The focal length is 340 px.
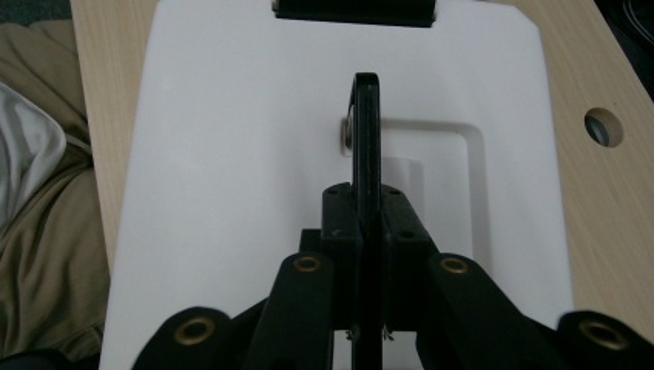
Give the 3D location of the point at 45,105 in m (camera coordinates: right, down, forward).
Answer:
(-0.325, -0.091, 0.385)

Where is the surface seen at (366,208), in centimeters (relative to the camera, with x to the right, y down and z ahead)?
(1.1, 0.7, 9.3)

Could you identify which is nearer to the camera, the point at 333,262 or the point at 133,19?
the point at 333,262

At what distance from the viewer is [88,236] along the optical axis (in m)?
0.342

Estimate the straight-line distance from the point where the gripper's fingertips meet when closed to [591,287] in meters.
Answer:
0.335

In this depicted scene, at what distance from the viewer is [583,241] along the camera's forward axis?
33.3cm

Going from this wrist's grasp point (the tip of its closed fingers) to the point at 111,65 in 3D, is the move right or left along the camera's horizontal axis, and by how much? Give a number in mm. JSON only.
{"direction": "left", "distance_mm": 214}

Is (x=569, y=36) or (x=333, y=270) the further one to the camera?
(x=569, y=36)

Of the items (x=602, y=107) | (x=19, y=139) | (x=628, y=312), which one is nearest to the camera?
(x=628, y=312)

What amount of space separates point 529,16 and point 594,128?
15.7 cm

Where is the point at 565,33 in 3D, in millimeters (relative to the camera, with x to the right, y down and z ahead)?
(295, -188, 411)

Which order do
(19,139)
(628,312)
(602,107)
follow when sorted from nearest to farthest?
(628,312) < (19,139) < (602,107)

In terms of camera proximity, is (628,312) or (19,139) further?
(19,139)

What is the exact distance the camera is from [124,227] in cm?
16.3

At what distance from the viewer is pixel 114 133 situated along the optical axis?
0.986 feet

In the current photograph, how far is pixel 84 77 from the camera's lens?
311 mm

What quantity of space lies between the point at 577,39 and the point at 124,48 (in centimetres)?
51.8

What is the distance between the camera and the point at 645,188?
36.1cm

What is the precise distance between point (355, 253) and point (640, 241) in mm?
414

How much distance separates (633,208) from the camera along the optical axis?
13.86 inches

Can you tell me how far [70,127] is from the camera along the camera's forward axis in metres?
0.394

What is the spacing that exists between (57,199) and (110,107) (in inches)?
5.33

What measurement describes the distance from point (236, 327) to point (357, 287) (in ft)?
0.098

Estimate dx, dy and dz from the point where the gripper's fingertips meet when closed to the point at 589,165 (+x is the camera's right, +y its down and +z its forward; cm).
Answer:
(27.6, -2.7, 24.7)

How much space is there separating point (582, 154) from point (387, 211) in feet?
1.245

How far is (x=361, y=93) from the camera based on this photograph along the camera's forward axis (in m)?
0.103

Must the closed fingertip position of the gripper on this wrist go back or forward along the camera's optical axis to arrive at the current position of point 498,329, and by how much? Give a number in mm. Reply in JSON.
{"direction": "back", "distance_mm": 59}
